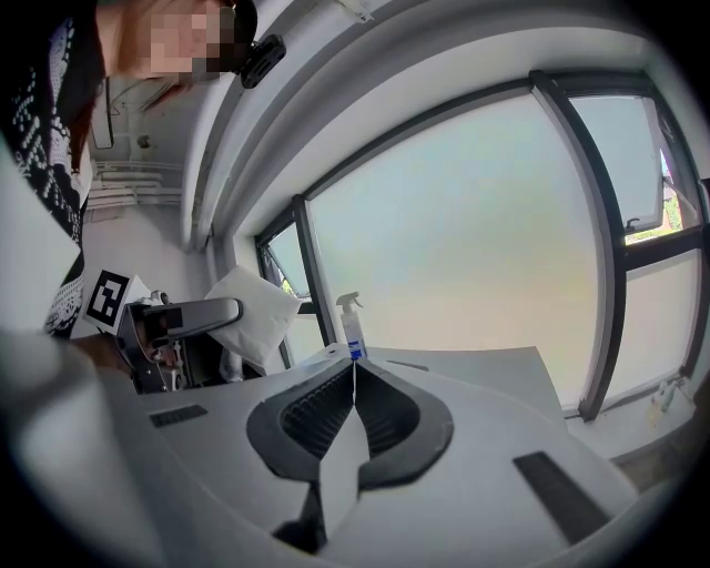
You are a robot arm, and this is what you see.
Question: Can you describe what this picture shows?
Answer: A fisheye view of a bright room with large frosted windows, a pale surface with a dark ridged opening in front, a spray bottle, and a person in patterned clothing at the upper left.

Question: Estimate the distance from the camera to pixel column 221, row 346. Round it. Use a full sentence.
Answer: In camera coordinates, pixel column 221, row 346 has a depth of 7 inches.

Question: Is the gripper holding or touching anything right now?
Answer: Unclear; a thin white piece shows between the dark jaws

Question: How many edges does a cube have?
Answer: Twelve

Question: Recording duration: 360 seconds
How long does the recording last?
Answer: The recording lasts 360 seconds.

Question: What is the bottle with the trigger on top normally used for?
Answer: Spraying liquid

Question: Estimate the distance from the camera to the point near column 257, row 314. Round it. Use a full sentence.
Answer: The z-distance from the camera to the point near column 257, row 314 is 6 inches.

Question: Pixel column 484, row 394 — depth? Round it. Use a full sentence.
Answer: The camera sees pixel column 484, row 394 at a depth of 10 inches.

